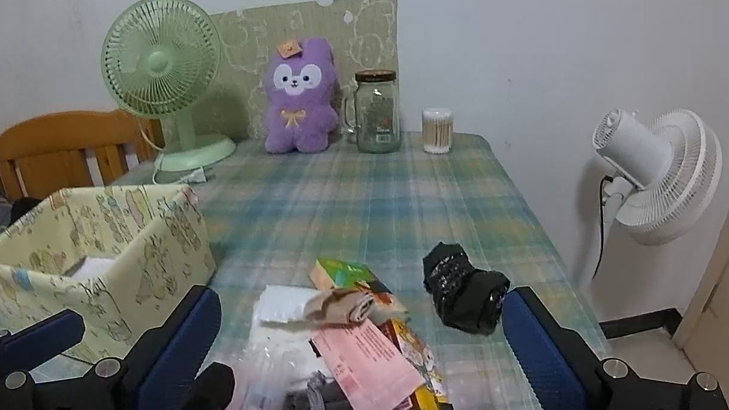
Wiping the photo from its left edge toward its right edge, which gets reached sooner, the pink packet located at (371, 372) or the white fan located at (668, 161)?
The pink packet.
If the gripper were directly over the white fan located at (668, 161) but should be over the purple plush toy, which way should it shift to correct the error, left or right?
Left.
If the robot shifts sideways to the camera's right, does it go away from or toward the green fan located at (162, 47)?
Away from.
If a slot were just wide enough for the pink packet located at (371, 372) to pass through, could the purple plush toy pass through it too?
No.
With zero at the image's left edge, would a horizontal ruler reading at the purple plush toy exceed one at the green fan located at (162, 47)?
Yes.
